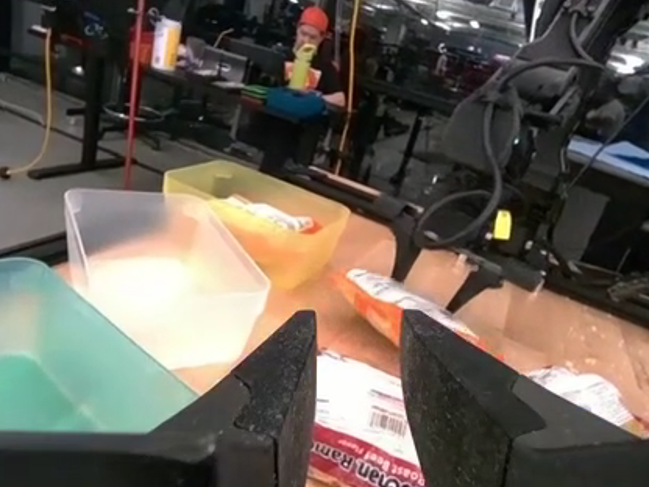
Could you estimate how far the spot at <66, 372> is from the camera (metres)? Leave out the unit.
0.31
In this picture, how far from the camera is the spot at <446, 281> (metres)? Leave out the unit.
0.65
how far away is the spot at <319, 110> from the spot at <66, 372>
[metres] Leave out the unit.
2.01
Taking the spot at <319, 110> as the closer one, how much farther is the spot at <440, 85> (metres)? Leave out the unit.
1.21
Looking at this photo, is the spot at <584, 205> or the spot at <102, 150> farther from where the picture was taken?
spot at <102, 150>
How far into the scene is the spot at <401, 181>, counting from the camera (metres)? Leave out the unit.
3.65
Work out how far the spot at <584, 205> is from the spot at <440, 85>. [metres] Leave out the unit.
2.50
